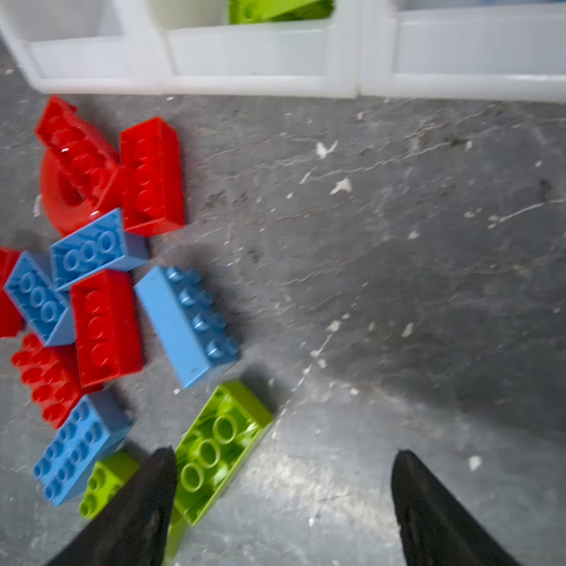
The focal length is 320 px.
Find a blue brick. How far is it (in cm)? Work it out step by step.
Location: (199, 348)
Edge pixels: (158, 335), (210, 309)
Span in pixels = √((210 - 158)² + (335 - 309)²) = 58 px
True span ≈ 3.1 cm
Depth = focal length × true span / span in pixels = 320 × 3.1 / 58 = 17.1 cm
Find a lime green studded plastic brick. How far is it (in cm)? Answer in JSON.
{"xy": [234, 419], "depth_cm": 16.6}
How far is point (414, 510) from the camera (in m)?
0.075
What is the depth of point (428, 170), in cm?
16.2
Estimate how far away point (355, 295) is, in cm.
16.9
